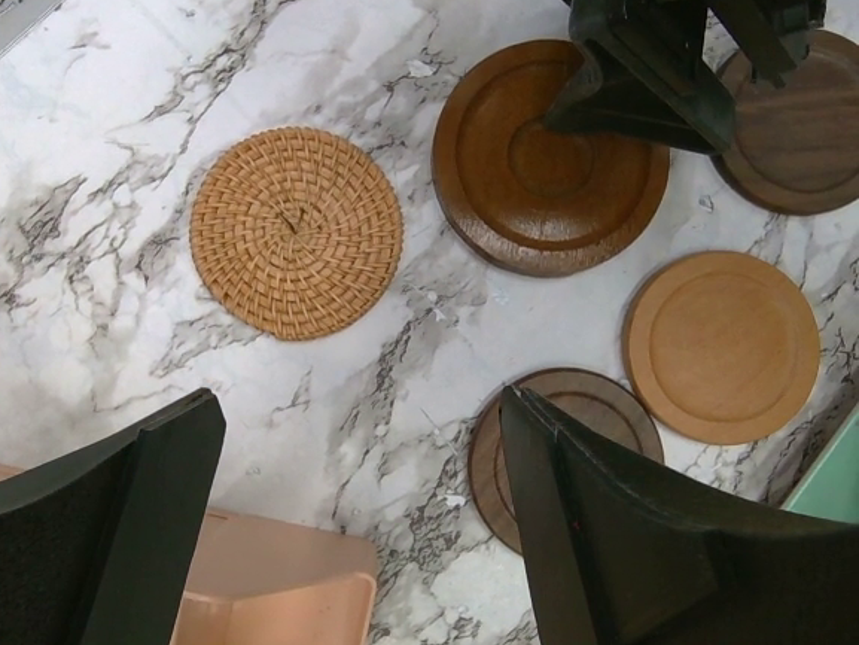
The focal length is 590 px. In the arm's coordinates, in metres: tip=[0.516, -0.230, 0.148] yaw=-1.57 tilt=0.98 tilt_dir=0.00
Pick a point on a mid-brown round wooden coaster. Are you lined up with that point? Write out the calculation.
Mid-brown round wooden coaster: pixel (721, 335)
Spot straight below the gripper: (371, 395)
Error right in the image ≈ 0.163 m
Error up in the image ≈ 0.026 m
Image right, in the arm's axes = (cos(yaw), sin(yaw)) = (cos(-1.57), sin(-1.57)) = (0.001, -1.000)
Image up, in the arm's axes = (-sin(yaw), cos(yaw)) = (1.000, 0.001)
Move = error right × image right + error up × image up = 0.163 × (0.001, -1.000) + 0.026 × (1.000, 0.001) = (0.026, -0.163) m
Target = tip + move = (0.516, -0.230) + (0.026, -0.163) = (0.542, -0.393) m
Distance to move = √(0.026² + (-0.163)²) = 0.165 m
Lined up (within 0.02 m)? 0.165 ≥ 0.02, so no
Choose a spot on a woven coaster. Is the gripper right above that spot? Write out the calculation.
Woven coaster: pixel (295, 222)
Spot straight below the gripper: (371, 395)
Error right in the image ≈ -0.034 m
Error up in the image ≈ 0.079 m
Image right, in the arm's axes = (cos(yaw), sin(yaw)) = (cos(-1.57), sin(-1.57)) = (0.001, -1.000)
Image up, in the arm's axes = (-sin(yaw), cos(yaw)) = (1.000, 0.001)
Move = error right × image right + error up × image up = -0.034 × (0.001, -1.000) + 0.079 × (1.000, 0.001) = (0.079, 0.034) m
Target = tip + move = (0.516, -0.230) + (0.079, 0.034) = (0.595, -0.196) m
Distance to move = √(0.079² + 0.034²) = 0.086 m
Lined up (within 0.02 m)? 0.086 ≥ 0.02, so no
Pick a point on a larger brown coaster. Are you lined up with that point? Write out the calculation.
Larger brown coaster: pixel (550, 204)
Spot straight below the gripper: (371, 395)
Error right in the image ≈ 0.083 m
Error up in the image ≈ 0.086 m
Image right, in the arm's axes = (cos(yaw), sin(yaw)) = (cos(-1.57), sin(-1.57)) = (0.001, -1.000)
Image up, in the arm's axes = (-sin(yaw), cos(yaw)) = (1.000, 0.001)
Move = error right × image right + error up × image up = 0.083 × (0.001, -1.000) + 0.086 × (1.000, 0.001) = (0.086, -0.083) m
Target = tip + move = (0.516, -0.230) + (0.086, -0.083) = (0.602, -0.313) m
Distance to move = √(0.086² + (-0.083)²) = 0.120 m
Lined up (within 0.02 m)? 0.120 ≥ 0.02, so no
